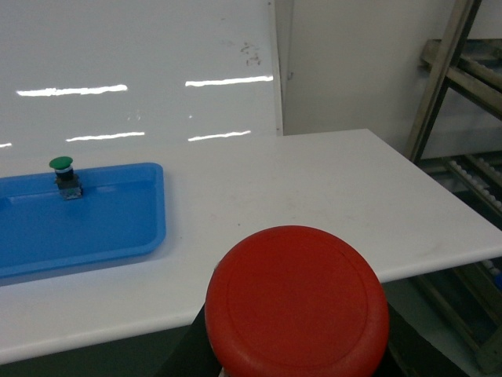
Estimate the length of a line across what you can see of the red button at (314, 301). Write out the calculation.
Physical size ≈ 3.9 cm
Edges: (205, 301), (386, 301)
Size in pixels = 386 - 205 = 181 px
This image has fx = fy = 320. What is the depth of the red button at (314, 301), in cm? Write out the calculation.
Distance from the camera = focal length · physical size / size in pixels = 320 · 3.9 / 181 = 6.9 cm
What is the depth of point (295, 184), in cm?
66.5
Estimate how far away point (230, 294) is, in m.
0.068
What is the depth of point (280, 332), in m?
0.063
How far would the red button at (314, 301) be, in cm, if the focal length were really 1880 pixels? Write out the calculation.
Distance from the camera = focal length · physical size / size in pixels = 1880 · 3.9 / 181 = 40.5 cm
